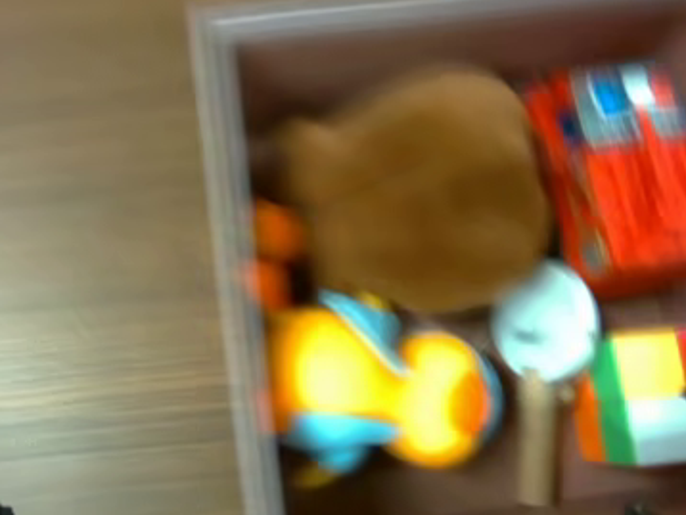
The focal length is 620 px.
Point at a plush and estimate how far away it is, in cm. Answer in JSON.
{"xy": [414, 188], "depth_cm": 21.7}
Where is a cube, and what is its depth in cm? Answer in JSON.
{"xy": [665, 408], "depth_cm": 22.9}
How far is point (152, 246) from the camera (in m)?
0.293
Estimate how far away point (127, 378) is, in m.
0.281
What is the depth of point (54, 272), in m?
0.290
